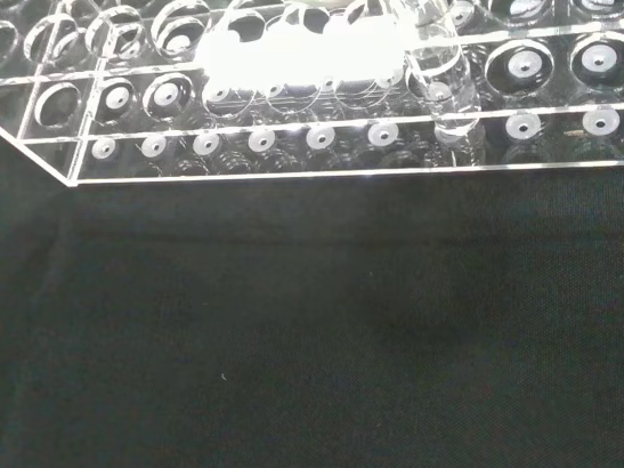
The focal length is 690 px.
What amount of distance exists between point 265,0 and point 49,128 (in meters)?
0.095

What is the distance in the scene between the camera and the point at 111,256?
0.881 ft

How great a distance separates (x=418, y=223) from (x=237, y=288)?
2.64 inches

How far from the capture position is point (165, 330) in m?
0.248

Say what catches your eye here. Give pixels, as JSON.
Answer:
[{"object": "slim clear test tube", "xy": [438, 70]}]

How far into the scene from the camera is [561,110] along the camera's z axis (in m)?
0.202

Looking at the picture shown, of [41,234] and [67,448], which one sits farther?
[41,234]

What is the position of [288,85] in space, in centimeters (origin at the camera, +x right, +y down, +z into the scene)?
(-0.9, -5.4, 25.2)

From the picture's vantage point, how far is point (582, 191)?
0.225 metres

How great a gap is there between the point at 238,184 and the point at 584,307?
129mm

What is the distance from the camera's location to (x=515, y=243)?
8.81 inches

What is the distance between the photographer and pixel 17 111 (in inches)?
10.15

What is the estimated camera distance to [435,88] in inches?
8.47

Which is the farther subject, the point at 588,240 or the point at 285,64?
the point at 285,64

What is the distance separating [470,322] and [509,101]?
2.79 inches

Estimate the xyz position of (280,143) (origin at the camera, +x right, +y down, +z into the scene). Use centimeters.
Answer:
(-1.2, -3.5, 26.7)

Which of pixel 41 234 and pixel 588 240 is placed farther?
pixel 41 234

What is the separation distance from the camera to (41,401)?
251 millimetres
